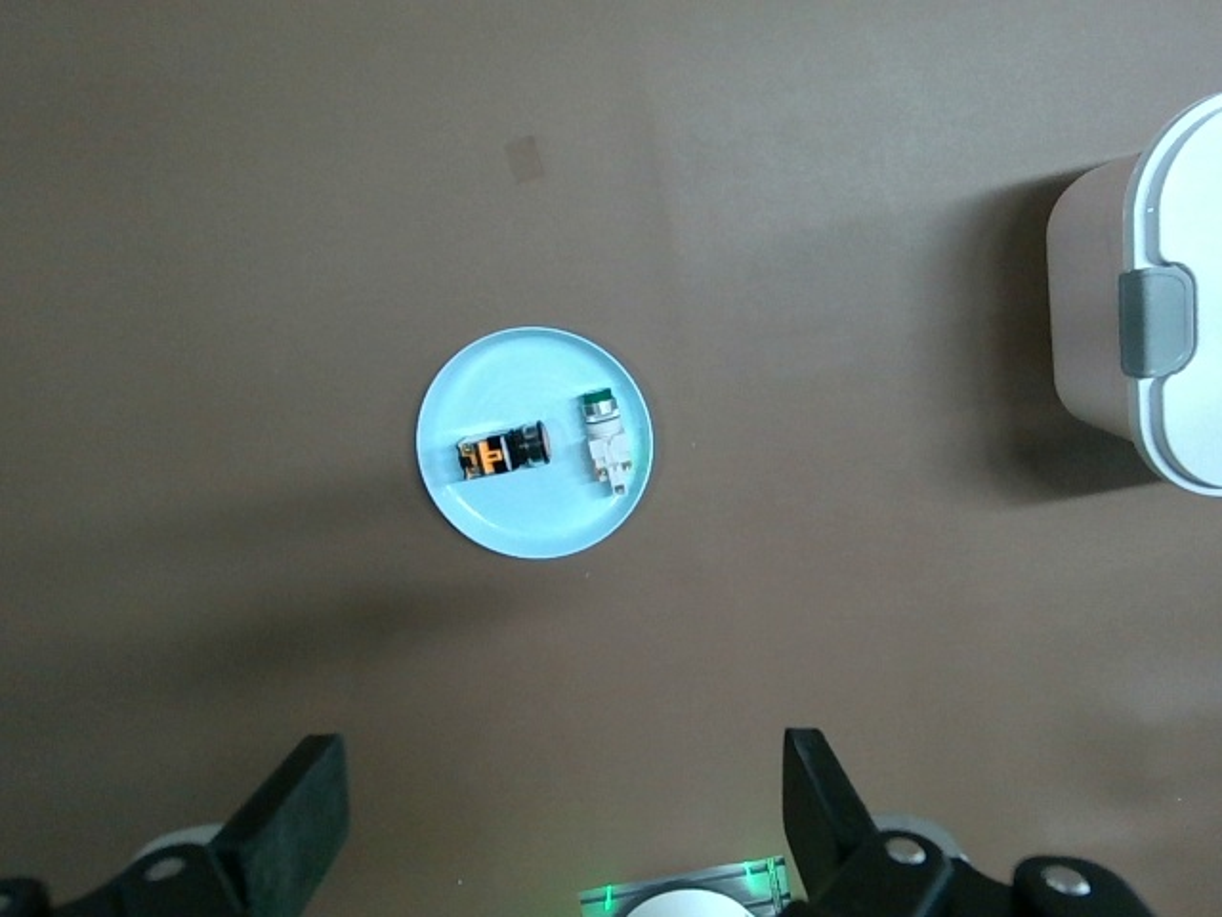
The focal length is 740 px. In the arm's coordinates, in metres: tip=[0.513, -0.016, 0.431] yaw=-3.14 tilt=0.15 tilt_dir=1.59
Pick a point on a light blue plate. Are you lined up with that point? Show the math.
Light blue plate: at (520, 377)
Spot straight below the gripper: (602, 422)
Error right in the image ≈ -0.064 m
Error up in the image ≈ 0.032 m
Image right, in the arm's axes = (cos(yaw), sin(yaw)) = (cos(-3.14), sin(-3.14)) = (-1.000, -0.002)
Image up, in the arm's axes = (-sin(yaw), cos(yaw)) = (0.002, -1.000)
Move = error right · image right + error up · image up = -0.064 · (-1.000, -0.002) + 0.032 · (0.002, -1.000) = (0.064, -0.032) m
Target = tip + move = (0.513, -0.016) + (0.064, -0.032) = (0.577, -0.048) m
Distance to move = √(0.064² + (-0.032)²) = 0.072 m
Lined up (within 0.02 m)? 0.072 ≥ 0.02, so no
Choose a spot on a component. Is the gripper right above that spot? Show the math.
Component: at (499, 453)
Spot straight below the gripper: (602, 422)
Error right in the image ≈ -0.079 m
Error up in the image ≈ -0.023 m
Image right, in the arm's axes = (cos(yaw), sin(yaw)) = (cos(-3.14), sin(-3.14)) = (-1.000, -0.002)
Image up, in the arm's axes = (-sin(yaw), cos(yaw)) = (0.002, -1.000)
Move = error right · image right + error up · image up = -0.079 · (-1.000, -0.002) + (-0.023) · (0.002, -1.000) = (0.079, 0.023) m
Target = tip + move = (0.513, -0.016) + (0.079, 0.023) = (0.592, 0.007) m
Distance to move = √(0.079² + 0.023²) = 0.082 m
Lined up (within 0.02 m)? 0.082 ≥ 0.02, so no
